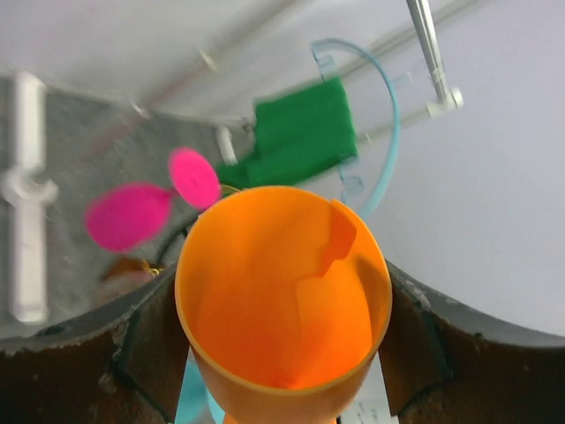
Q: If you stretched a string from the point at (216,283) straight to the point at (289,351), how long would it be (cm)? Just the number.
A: 4.7
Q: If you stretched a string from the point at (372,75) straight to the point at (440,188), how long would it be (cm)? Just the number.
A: 35.0
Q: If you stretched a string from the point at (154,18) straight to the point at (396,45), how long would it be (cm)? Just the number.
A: 60.0
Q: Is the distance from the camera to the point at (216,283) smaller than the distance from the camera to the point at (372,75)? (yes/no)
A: yes
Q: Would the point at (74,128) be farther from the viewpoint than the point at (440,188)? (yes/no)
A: no
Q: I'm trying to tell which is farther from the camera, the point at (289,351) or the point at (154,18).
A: point at (154,18)
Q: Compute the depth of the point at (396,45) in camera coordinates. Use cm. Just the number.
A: 85.8
